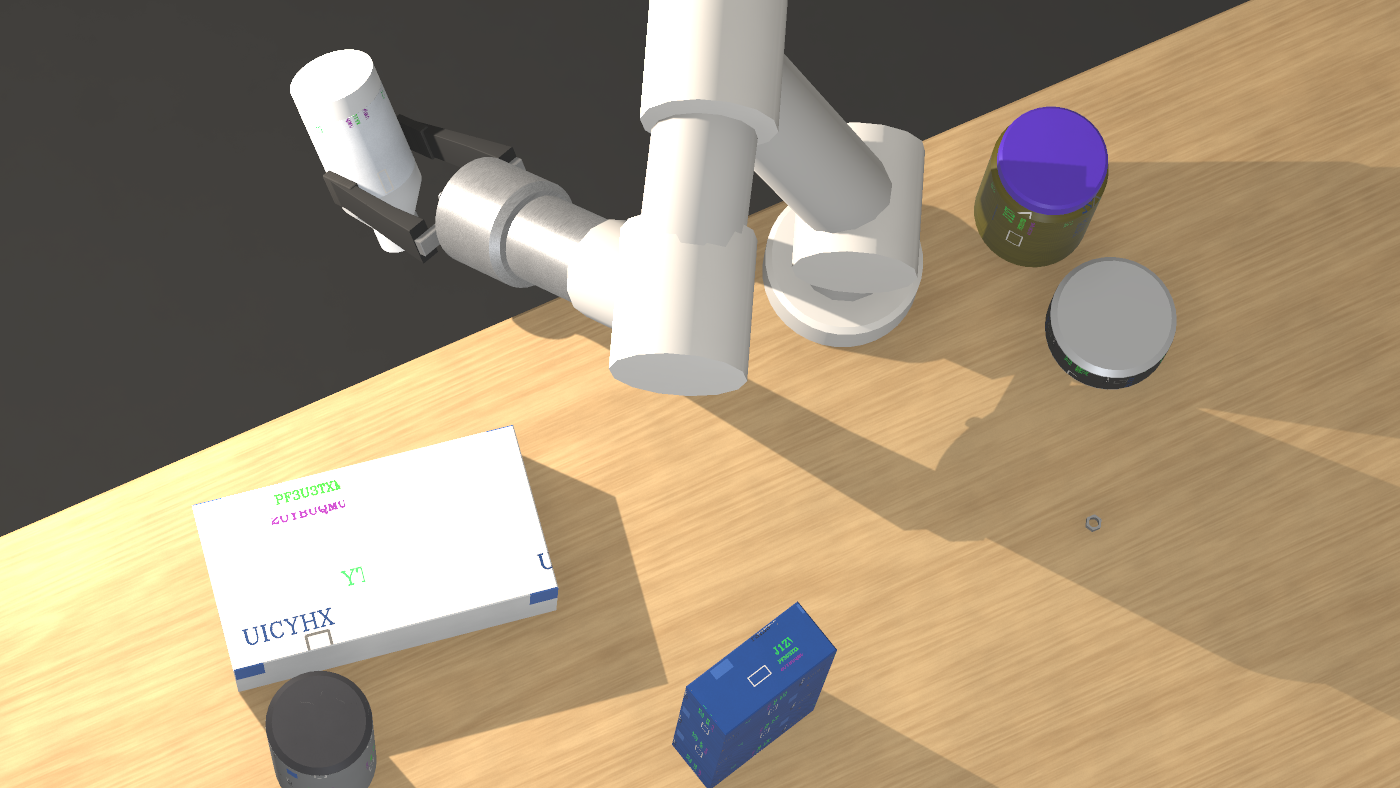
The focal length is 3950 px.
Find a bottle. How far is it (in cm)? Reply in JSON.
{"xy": [357, 129], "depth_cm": 247.3}
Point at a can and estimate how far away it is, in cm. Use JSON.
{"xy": [1110, 323], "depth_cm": 263.2}
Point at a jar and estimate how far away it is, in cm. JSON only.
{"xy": [1041, 187], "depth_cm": 257.1}
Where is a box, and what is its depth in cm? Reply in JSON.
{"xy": [753, 695], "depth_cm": 240.3}
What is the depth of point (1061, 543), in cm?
262.1
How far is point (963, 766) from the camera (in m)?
2.57
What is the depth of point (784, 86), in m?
2.33
